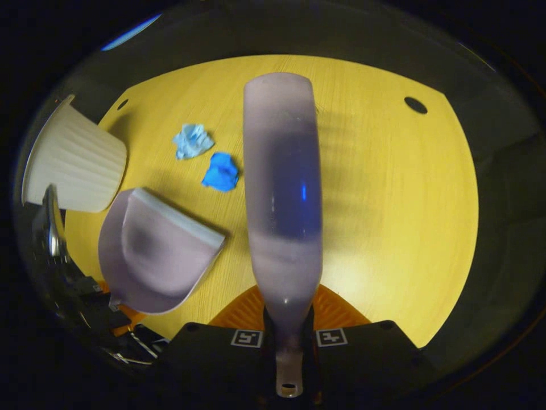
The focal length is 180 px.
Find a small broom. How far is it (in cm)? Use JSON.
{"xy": [282, 188], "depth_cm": 8.1}
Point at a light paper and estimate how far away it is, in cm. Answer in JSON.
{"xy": [192, 140], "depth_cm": 24.2}
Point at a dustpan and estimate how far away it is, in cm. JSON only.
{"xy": [157, 250], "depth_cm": 23.5}
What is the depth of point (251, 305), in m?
0.098
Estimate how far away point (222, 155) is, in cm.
22.7
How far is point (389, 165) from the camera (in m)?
0.230
